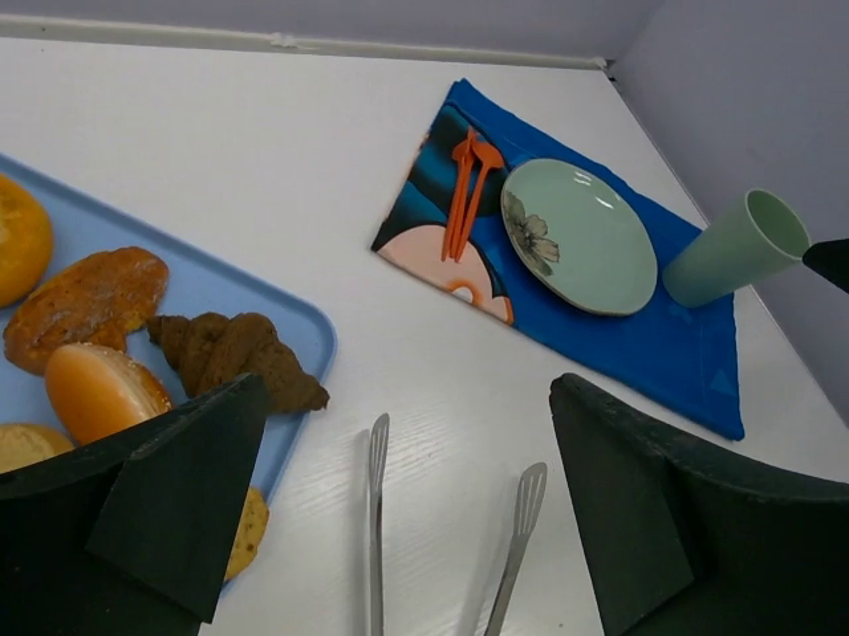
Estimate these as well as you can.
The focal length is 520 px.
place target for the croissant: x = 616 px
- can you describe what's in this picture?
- a gripper hovers over a white table with a blue tray of breads on the left and a blue cloth holding a plate, a cup and orange utensils on the right.
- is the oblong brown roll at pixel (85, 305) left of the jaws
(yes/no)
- yes
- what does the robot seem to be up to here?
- setting a table for a meal
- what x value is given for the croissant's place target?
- the place target's x value is 616 px.
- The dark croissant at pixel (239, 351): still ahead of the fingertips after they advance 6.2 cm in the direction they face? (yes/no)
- yes
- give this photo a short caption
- breads and a place setting on a white table
